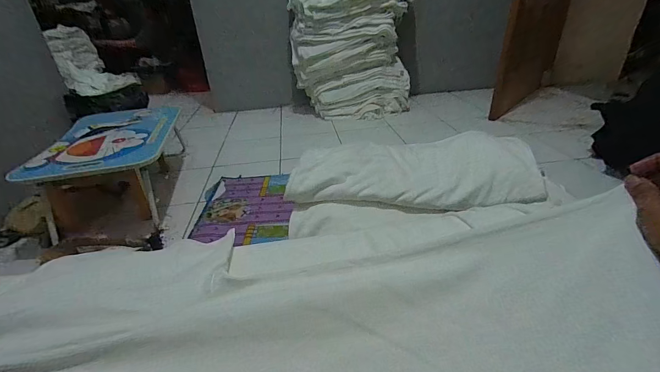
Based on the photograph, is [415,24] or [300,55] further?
[415,24]

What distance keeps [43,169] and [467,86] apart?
2.12 m

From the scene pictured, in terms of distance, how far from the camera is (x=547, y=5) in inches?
78.53

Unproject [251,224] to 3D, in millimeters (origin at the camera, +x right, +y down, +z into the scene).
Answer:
(-264, 129, 1102)

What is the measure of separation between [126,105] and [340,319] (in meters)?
2.07

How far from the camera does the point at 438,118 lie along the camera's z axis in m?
2.23

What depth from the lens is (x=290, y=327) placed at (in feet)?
0.96

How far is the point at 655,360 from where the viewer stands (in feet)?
0.81

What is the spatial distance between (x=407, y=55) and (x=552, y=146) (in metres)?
1.13

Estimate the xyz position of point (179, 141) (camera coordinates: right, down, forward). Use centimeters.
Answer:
(-76.2, -22.3, 164.9)

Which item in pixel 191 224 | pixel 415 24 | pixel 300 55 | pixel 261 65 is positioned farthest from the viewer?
pixel 261 65

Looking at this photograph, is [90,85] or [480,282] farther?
[90,85]

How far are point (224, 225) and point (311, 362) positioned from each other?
0.90 metres

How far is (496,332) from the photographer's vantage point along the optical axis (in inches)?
11.01

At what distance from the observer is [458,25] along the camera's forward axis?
193.7 centimetres

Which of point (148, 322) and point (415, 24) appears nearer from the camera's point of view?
point (148, 322)

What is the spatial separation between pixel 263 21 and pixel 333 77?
0.68m

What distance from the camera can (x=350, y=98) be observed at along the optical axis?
6.649 ft

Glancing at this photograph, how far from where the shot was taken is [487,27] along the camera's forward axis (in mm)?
1812

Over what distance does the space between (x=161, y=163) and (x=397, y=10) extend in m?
1.45

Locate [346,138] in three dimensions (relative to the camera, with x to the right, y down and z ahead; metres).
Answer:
(0.088, -0.246, 1.713)

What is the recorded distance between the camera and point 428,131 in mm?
2296

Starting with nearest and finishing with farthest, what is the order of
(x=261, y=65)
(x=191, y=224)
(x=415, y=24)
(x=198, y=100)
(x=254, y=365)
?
(x=254, y=365)
(x=191, y=224)
(x=415, y=24)
(x=261, y=65)
(x=198, y=100)
